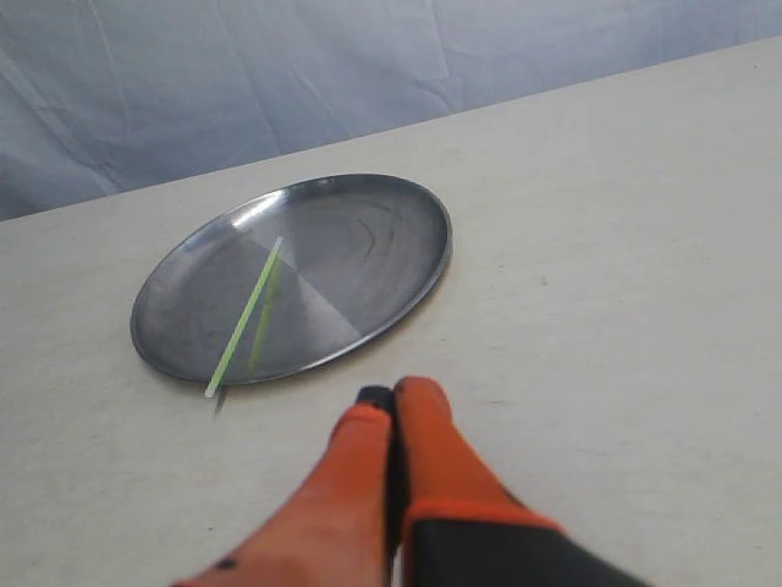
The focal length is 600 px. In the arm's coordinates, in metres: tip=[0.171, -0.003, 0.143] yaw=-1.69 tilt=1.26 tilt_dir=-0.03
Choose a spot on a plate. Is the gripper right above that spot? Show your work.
Plate: pixel (368, 239)
Going straight down, the gripper lands: below the image
Gap right in the image ≈ -0.060 m
Gap up in the image ≈ 0.327 m
Image right, in the arm's axes = (cos(yaw), sin(yaw)) = (cos(-1.69), sin(-1.69)) = (-0.119, -0.993)
Image up, in the arm's axes = (-sin(yaw), cos(yaw)) = (0.993, -0.119)
Move = gap right × image right + gap up × image up = -0.060 × (-0.119, -0.993) + 0.327 × (0.993, -0.119) = (0.332, 0.021) m
Target = tip + move = (0.171, -0.003) + (0.332, 0.021) = (0.503, 0.018) m
Length of the move = √(0.332² + 0.021²) = 0.333 m
Lined up (within 0.02 m)? 0.333 ≥ 0.02, so no
